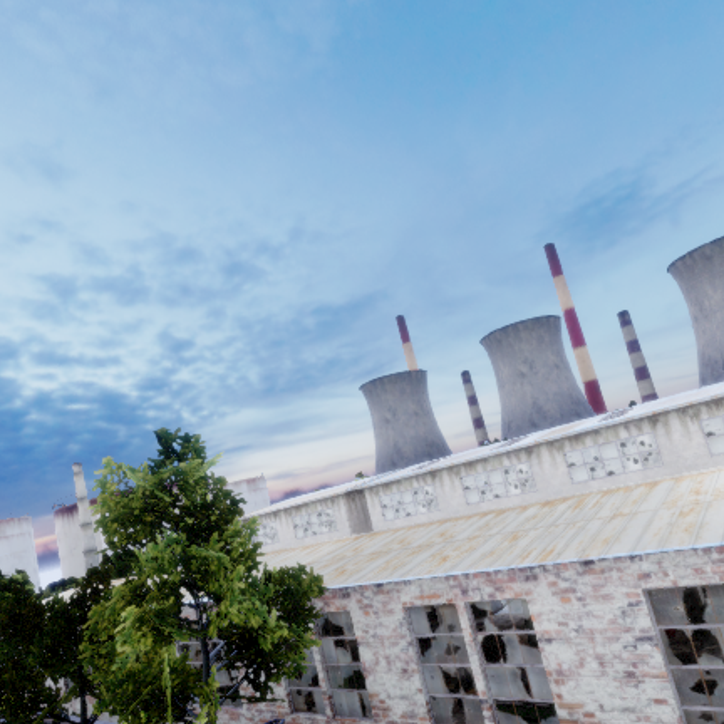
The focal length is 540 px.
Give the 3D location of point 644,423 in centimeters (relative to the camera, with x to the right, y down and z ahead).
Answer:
(1668, 393, 3015)

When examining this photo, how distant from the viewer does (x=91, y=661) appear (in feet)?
41.5

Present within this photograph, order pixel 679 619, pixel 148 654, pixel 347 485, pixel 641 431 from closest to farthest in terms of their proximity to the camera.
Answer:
pixel 148 654, pixel 679 619, pixel 641 431, pixel 347 485

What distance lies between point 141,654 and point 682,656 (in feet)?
52.1

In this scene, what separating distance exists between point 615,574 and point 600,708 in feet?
9.69

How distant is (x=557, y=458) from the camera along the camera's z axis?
3341 centimetres

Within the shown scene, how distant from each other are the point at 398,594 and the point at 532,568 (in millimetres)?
4114

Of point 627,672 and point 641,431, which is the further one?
point 641,431

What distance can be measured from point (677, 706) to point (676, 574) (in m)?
2.66

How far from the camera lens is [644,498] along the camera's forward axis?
13.7 meters

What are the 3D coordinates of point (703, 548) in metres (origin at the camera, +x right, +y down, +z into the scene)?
(6.47, 3.63, 9.41)

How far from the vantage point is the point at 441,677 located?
19013 millimetres

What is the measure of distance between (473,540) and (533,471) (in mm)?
20849

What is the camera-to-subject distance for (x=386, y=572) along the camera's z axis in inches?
591

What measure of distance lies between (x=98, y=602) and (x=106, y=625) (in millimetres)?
5730

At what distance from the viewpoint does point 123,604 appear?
11.3m

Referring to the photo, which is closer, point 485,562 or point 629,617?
point 629,617

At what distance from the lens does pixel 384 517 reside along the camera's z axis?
140ft

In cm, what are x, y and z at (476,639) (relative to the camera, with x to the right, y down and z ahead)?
(288, 701, 1253)

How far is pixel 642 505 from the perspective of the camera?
13.2 m

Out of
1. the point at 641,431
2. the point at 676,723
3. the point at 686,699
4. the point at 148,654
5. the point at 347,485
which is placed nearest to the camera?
the point at 676,723

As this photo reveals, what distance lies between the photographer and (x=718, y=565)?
9.23 metres

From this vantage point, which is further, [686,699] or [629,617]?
[686,699]
